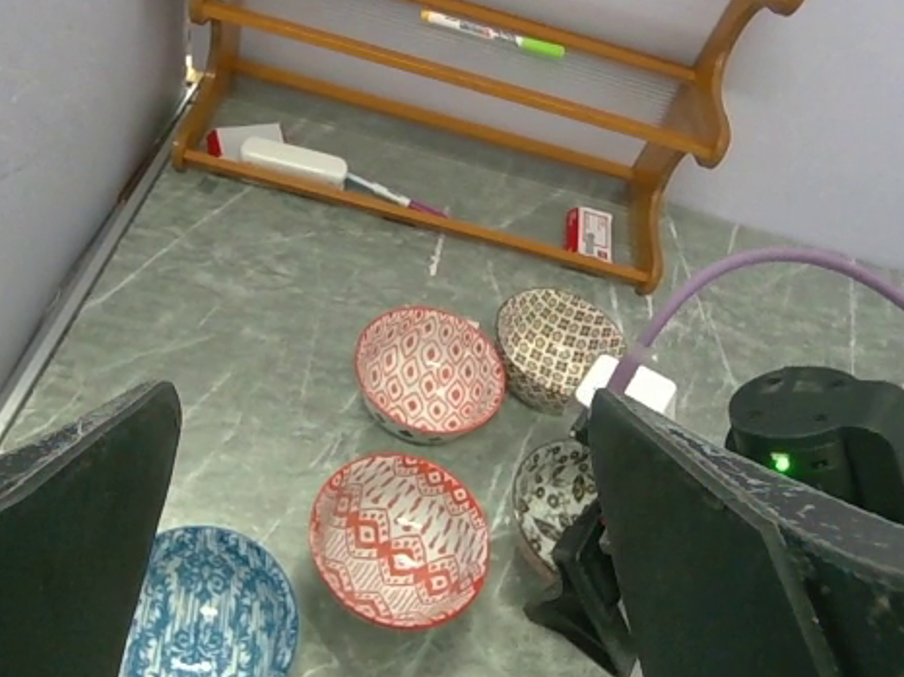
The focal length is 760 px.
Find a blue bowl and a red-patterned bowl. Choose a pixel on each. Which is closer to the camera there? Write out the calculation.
Blue bowl: pixel (216, 625), depth ≈ 47.1 cm
Red-patterned bowl: pixel (396, 532), depth ≈ 53.7 cm
Depths: 47.1 < 53.7
Answer: blue bowl
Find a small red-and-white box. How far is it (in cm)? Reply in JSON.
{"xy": [590, 227], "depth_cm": 78.4}
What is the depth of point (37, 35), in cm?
48.8
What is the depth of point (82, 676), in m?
0.11
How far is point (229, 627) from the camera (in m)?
0.47
